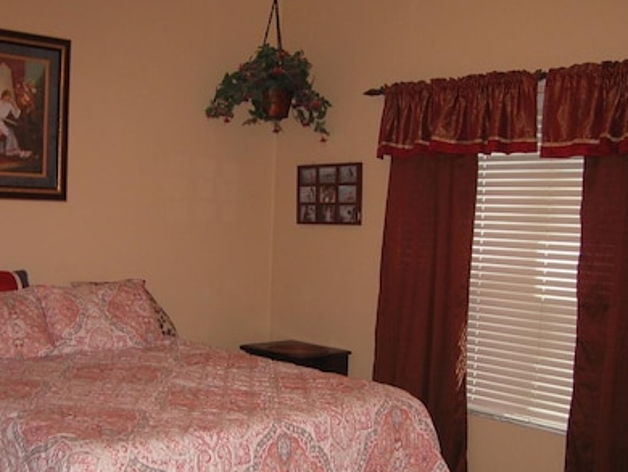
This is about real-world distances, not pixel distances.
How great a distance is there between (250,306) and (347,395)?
7.25 ft

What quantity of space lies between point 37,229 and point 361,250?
5.79 feet

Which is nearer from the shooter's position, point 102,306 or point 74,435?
point 74,435

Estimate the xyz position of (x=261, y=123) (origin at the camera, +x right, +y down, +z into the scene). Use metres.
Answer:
(-0.33, -0.70, 5.04)

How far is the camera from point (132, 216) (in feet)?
14.5

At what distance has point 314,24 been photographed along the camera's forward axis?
15.9 ft

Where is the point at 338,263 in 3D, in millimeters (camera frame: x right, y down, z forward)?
(142, 160, 4702)

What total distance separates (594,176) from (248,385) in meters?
1.76

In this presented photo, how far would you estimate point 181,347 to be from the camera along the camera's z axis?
151 inches

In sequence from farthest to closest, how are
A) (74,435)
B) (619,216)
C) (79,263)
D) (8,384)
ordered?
(79,263) → (619,216) → (8,384) → (74,435)

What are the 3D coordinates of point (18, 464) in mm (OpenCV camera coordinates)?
(-860, 665, 2266)

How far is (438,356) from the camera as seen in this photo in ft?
13.4

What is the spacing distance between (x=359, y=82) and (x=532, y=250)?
4.59 ft

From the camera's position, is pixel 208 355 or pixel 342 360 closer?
pixel 208 355

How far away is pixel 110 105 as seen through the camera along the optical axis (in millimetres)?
4318

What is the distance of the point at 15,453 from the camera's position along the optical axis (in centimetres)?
230

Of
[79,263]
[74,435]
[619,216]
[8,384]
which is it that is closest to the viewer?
[74,435]

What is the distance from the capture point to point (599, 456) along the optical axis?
11.5 ft

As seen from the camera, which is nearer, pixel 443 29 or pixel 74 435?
pixel 74 435

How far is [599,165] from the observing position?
357cm

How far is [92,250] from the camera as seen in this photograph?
4.27 m

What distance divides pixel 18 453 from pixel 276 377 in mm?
1123

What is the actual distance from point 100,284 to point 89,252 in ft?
1.21
